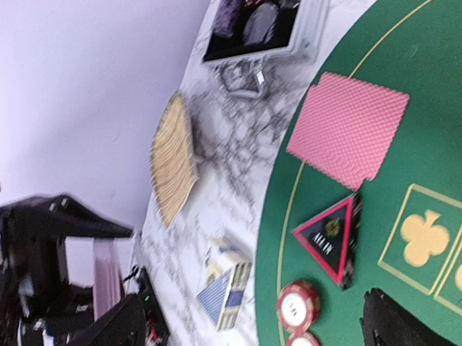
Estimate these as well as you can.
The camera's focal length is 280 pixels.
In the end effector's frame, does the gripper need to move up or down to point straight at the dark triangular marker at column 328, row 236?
down
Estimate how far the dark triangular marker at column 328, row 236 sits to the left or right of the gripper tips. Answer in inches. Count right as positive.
+2.1
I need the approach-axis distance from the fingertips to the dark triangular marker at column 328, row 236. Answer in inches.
3.5
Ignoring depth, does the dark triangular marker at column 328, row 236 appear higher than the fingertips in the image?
yes
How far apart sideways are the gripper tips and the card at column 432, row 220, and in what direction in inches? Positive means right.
+4.2
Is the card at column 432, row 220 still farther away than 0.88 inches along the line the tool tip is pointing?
yes
